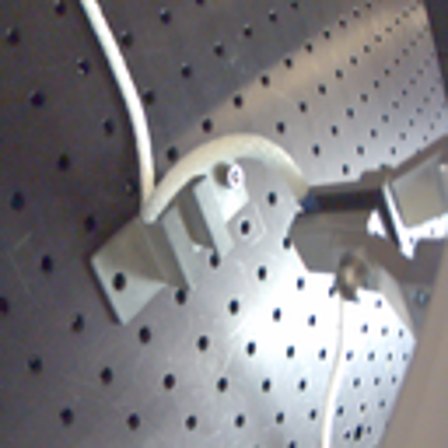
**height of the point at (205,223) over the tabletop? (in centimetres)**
2.6 centimetres

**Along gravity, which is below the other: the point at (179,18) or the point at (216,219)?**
the point at (179,18)

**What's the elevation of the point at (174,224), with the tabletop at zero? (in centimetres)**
2.8 centimetres

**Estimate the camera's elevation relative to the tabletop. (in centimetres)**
16.0 centimetres

